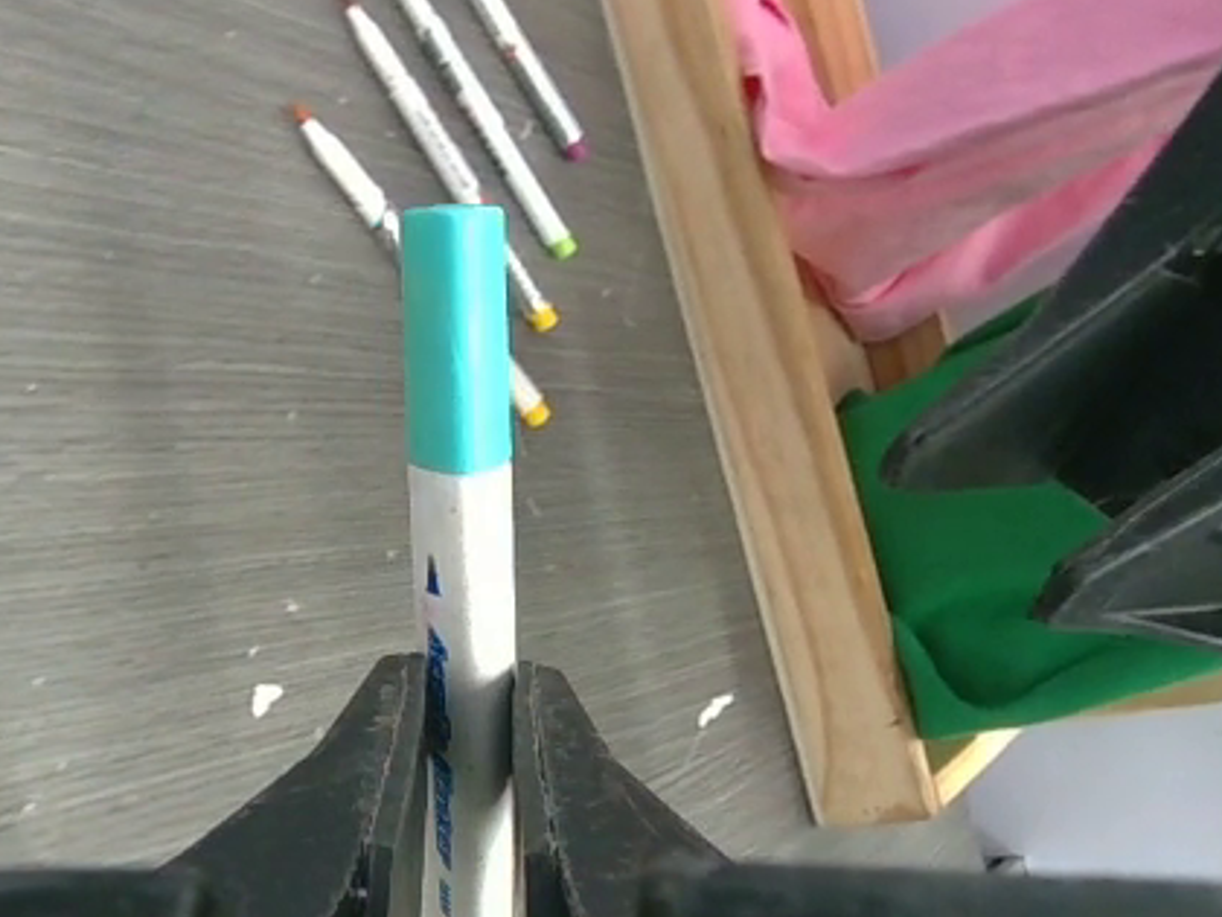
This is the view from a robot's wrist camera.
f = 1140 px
Can I get the width of the teal cap located at (x=458, y=365)?
0.012 m

Longest visible extent of the teal cap located at (x=458, y=365)?
0.029 m

Work out how far the pen located at (x=437, y=45) is from the camera's viewpoint.
0.410 m

What distance is the teal cap located at (x=458, y=365) from the camera at?
0.129 m

